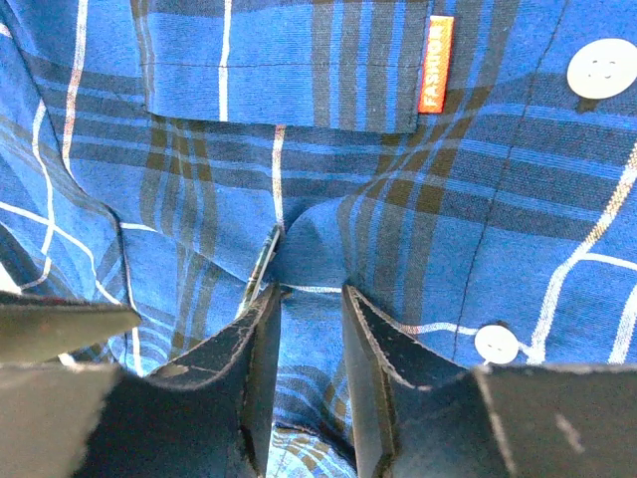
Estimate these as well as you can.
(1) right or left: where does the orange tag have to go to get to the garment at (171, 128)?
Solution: Left.
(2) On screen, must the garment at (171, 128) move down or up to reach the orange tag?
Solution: Up.
